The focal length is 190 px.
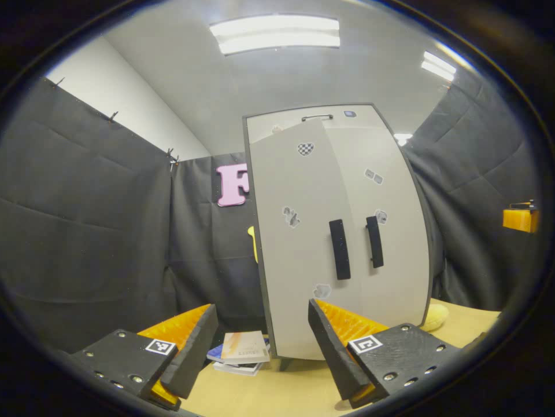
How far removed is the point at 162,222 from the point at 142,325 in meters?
0.641

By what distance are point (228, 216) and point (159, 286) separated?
22.26 inches

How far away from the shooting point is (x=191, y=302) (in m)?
0.718

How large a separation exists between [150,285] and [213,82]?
7.292 ft

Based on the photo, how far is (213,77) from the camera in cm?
145.2

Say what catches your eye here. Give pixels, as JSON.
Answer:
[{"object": "cabinet", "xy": [337, 231]}, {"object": "table", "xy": [286, 393]}]

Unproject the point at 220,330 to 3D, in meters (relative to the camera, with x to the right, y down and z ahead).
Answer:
(-0.252, 0.665, 0.670)

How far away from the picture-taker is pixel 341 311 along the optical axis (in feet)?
0.346

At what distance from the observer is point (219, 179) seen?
918 millimetres

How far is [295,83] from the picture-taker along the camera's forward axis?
1.609m

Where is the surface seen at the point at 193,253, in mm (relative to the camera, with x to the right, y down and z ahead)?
(-396, 244, 795)

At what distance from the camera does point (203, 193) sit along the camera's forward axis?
90.6cm

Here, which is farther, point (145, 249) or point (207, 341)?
point (145, 249)

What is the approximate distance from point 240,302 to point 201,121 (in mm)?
2580

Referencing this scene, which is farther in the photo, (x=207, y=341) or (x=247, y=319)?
(x=247, y=319)

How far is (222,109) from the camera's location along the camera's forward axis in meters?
2.025

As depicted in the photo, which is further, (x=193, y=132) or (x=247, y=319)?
(x=193, y=132)

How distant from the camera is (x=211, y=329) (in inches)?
4.02
